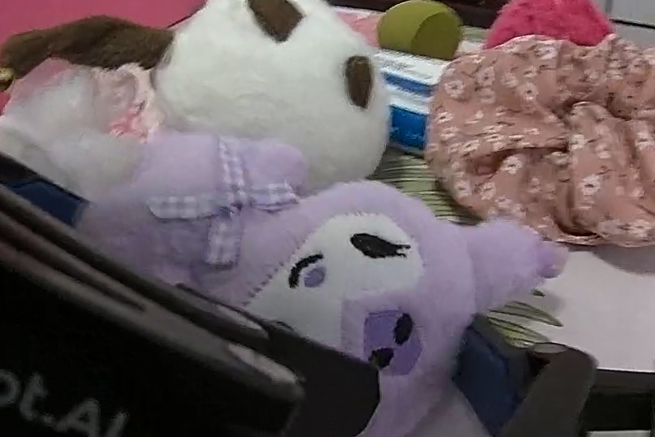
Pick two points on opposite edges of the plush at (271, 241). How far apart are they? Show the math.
Actual span ≈ 8.2 cm
Edge pixels: (155, 135), (442, 397)
Span in pixels = √((442 − 155)² + (397 − 135)²) = 389 px
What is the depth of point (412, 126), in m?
0.238
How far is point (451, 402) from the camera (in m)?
0.133
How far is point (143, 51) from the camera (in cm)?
19.7
